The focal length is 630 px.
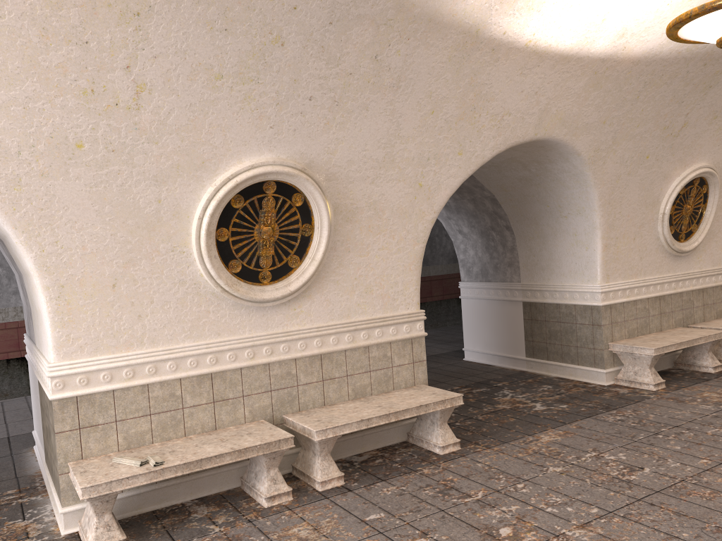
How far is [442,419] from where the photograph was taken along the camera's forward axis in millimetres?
5650

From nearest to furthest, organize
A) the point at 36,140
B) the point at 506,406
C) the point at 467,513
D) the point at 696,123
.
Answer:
1. the point at 36,140
2. the point at 467,513
3. the point at 506,406
4. the point at 696,123

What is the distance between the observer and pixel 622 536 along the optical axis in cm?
386

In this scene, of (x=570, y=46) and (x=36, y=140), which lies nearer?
(x=36, y=140)

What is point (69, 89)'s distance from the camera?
12.8ft

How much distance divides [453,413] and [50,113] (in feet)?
16.0

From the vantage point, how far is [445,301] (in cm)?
1690

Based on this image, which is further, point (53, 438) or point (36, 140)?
point (53, 438)

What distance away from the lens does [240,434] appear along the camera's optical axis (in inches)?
192

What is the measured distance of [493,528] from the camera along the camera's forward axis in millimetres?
4089

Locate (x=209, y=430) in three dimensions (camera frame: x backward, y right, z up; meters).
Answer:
(-5.03, -1.22, -1.29)

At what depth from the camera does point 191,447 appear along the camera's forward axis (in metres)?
4.63

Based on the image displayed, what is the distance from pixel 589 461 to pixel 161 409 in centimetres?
348

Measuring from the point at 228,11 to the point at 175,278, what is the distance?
79.0 inches

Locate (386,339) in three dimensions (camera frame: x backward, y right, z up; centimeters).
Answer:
(-592, 24, -65)

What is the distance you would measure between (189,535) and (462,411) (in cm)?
347

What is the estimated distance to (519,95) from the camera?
5.74 meters

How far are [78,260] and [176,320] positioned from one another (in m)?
0.85

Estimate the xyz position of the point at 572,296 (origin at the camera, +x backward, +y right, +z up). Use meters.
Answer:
(-7.92, 2.68, -0.33)

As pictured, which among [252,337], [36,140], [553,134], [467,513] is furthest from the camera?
[553,134]

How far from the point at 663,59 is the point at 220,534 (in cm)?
588

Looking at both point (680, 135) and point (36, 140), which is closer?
point (36, 140)

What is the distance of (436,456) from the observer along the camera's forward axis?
5.53 m
